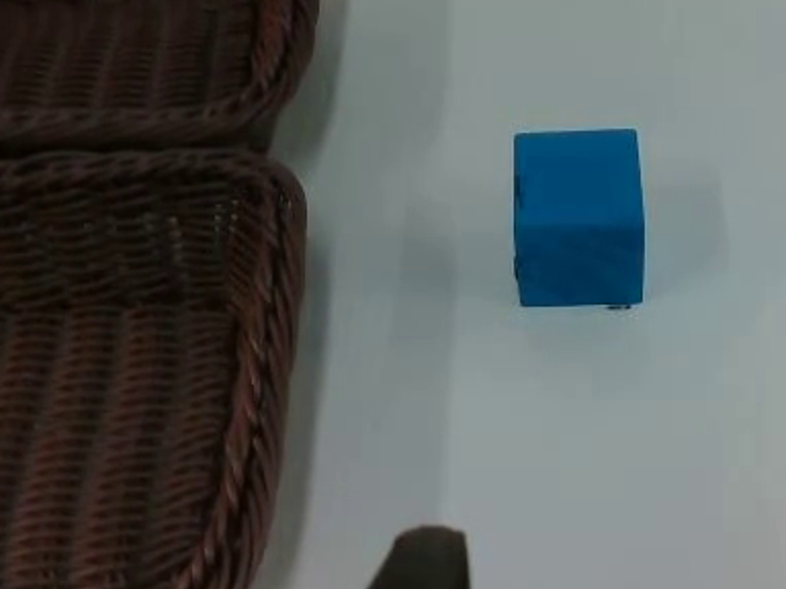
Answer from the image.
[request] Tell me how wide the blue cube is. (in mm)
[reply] 47
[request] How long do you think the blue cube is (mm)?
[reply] 67
